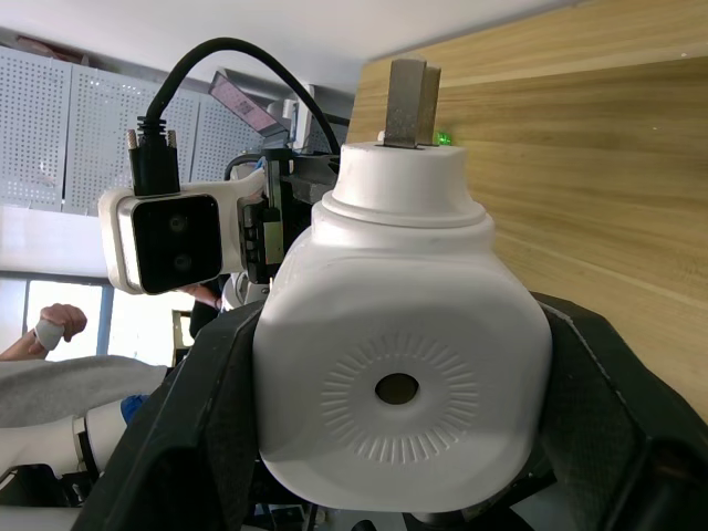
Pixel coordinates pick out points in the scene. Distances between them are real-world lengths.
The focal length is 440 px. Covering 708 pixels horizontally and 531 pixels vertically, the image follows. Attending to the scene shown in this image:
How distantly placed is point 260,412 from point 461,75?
458mm

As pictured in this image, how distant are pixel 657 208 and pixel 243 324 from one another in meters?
0.278

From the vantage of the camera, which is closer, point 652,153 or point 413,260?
point 413,260

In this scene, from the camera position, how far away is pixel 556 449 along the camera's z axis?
0.080 meters

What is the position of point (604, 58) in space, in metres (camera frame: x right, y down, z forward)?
(0.180, -0.151, 0.305)

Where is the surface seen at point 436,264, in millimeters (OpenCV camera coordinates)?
(14, 0, 76)

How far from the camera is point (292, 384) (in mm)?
79

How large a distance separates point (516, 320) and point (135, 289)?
169mm

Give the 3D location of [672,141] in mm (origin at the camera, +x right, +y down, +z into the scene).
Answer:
(193, -77, 258)

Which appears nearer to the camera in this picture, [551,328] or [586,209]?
[551,328]

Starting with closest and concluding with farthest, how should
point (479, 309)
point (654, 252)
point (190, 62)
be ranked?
point (479, 309), point (190, 62), point (654, 252)

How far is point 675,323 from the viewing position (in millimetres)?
246

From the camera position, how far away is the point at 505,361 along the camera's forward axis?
0.255 ft

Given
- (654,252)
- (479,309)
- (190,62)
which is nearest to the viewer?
(479,309)

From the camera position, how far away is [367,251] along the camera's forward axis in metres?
0.079

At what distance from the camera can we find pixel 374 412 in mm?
83

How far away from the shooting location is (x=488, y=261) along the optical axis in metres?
0.081

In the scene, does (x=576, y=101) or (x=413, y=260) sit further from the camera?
(x=576, y=101)

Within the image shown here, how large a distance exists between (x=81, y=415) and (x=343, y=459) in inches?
15.04

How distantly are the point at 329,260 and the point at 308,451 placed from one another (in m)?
0.038

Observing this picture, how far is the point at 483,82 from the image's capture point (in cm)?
42.1

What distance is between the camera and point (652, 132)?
0.883ft
